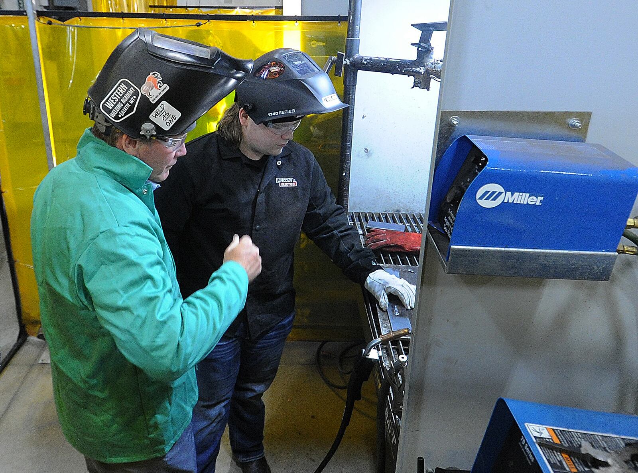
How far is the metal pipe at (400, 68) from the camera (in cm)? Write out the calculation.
Opposite edges: (348, 65), (441, 70)
Actual size ≈ 33.3 cm
Size in the image = √((441 - 348)² + (70 - 65)²) = 93 px
Focal length ≈ 490 px
Distance = focal length × actual size / size in the image = 490 × 33.3 / 93 = 175.5 cm
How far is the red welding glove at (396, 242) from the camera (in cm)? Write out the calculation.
Opposite edges: (365, 238), (421, 244)
Actual size ≈ 23.3 cm
Size in the image = √((421 - 365)² + (244 - 238)²) = 56 px
Distance = focal length × actual size / size in the image = 490 × 23.3 / 56 = 203.9 cm
